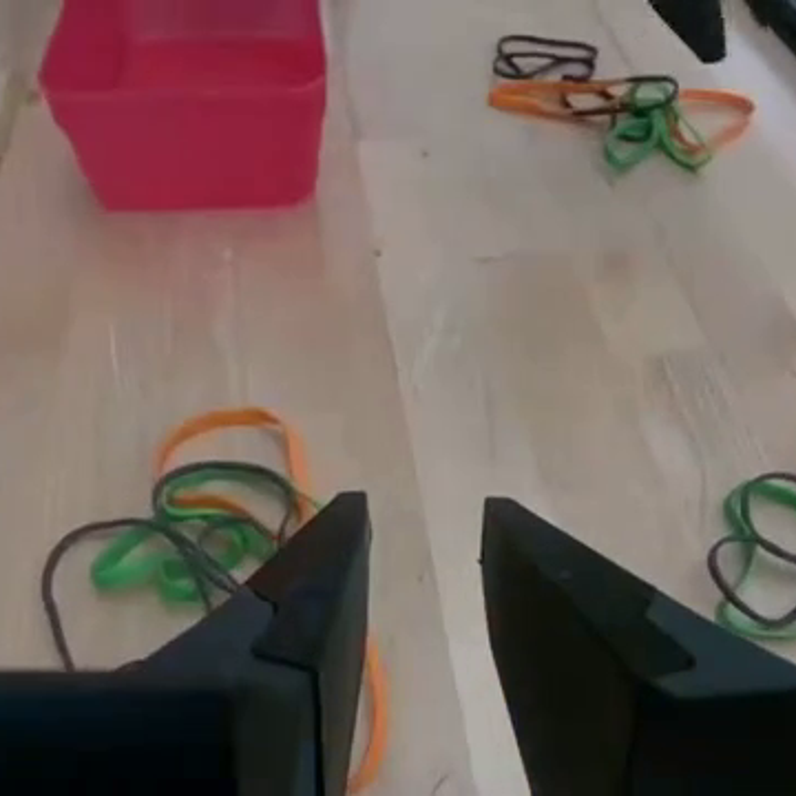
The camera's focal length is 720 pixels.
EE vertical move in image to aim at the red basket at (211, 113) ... up
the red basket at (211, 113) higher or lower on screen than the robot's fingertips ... higher
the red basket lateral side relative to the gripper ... left
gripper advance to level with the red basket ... 9.6 inches
